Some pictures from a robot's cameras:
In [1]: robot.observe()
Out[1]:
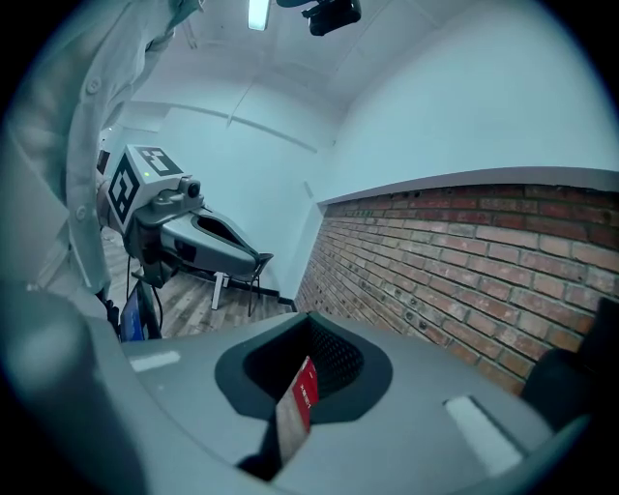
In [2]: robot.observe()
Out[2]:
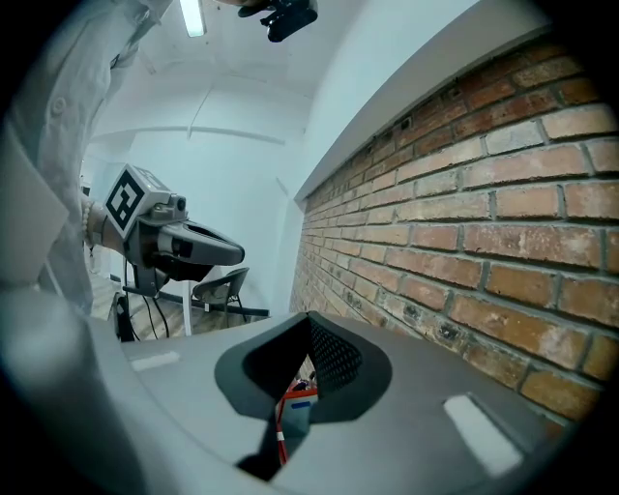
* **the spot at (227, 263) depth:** 0.5 feet
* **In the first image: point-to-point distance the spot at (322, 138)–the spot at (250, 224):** 5.1 feet
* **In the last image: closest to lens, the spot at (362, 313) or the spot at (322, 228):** The spot at (362, 313)
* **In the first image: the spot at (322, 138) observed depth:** 5.9 feet
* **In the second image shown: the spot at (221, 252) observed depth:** 0.5 feet
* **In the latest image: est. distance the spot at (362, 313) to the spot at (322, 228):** 2.0 feet
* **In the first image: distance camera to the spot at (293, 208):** 6.1 feet
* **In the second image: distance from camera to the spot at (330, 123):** 2.0 feet
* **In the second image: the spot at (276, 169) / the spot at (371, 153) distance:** 4.3 feet
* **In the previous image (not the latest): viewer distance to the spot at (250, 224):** 5.8 feet
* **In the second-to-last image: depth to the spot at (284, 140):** 5.6 feet
